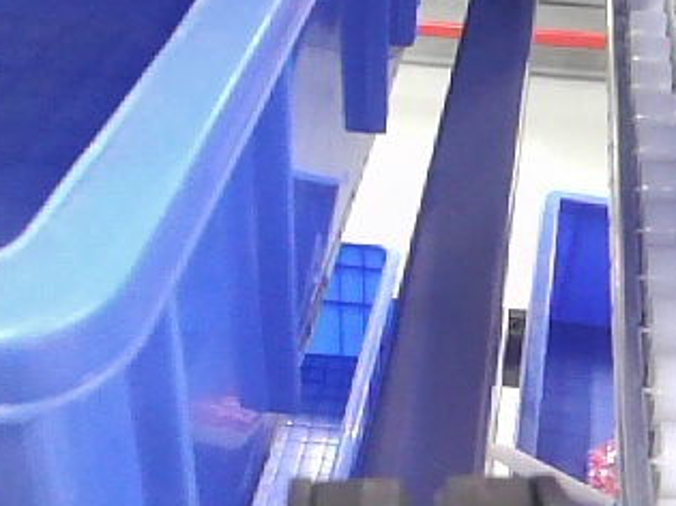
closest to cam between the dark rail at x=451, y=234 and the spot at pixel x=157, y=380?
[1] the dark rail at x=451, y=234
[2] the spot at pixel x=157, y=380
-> [2]
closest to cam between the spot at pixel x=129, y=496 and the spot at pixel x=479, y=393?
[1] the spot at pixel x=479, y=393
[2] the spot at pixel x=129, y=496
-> [2]
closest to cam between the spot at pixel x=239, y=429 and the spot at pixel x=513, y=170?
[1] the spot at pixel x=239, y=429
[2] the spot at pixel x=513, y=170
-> [1]
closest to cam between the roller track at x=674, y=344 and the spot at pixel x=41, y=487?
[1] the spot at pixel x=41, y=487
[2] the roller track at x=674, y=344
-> [1]
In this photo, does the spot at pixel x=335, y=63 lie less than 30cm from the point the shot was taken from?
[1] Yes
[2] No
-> [2]
